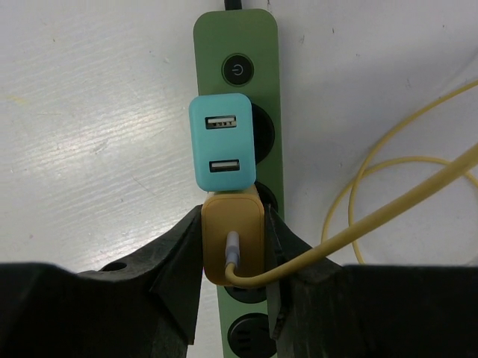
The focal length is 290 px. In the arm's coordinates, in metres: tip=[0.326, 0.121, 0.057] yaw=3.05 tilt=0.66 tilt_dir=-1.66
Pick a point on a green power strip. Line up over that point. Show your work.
Green power strip: at (236, 42)
Spot straight below the gripper: (234, 213)
Offset right in the image ≈ 0.000 m
Offset up in the image ≈ 0.085 m
Image right, in the arm's axes = (cos(yaw), sin(yaw)) = (cos(3.05), sin(3.05)) = (-0.996, 0.091)
Image up, in the arm's axes = (-sin(yaw), cos(yaw)) = (-0.091, -0.996)
Move = offset right · image right + offset up · image up = 0.000 · (-0.996, 0.091) + 0.085 · (-0.091, -0.996) = (-0.008, -0.085) m
Goal = tip + move = (0.326, 0.121) + (-0.008, -0.085) = (0.318, 0.036) m
Distance to move = √((-0.008)² + (-0.085)²) = 0.085 m
Already lined up (within 0.02 m)? 0.085 ≥ 0.02, so no
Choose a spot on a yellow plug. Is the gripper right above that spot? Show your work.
Yellow plug: at (228, 212)
Spot straight below the gripper: (234, 213)
Offset right in the image ≈ -0.001 m
Offset up in the image ≈ 0.009 m
Image right, in the arm's axes = (cos(yaw), sin(yaw)) = (cos(3.05), sin(3.05)) = (-0.996, 0.091)
Image up, in the arm's axes = (-sin(yaw), cos(yaw)) = (-0.091, -0.996)
Move = offset right · image right + offset up · image up = -0.001 · (-0.996, 0.091) + 0.009 · (-0.091, -0.996) = (0.000, -0.009) m
Goal = tip + move = (0.326, 0.121) + (0.000, -0.009) = (0.326, 0.112) m
Distance to move = √(0.000² + (-0.009)²) = 0.009 m
Lined up (within 0.02 m)? 0.009 < 0.02, so yes
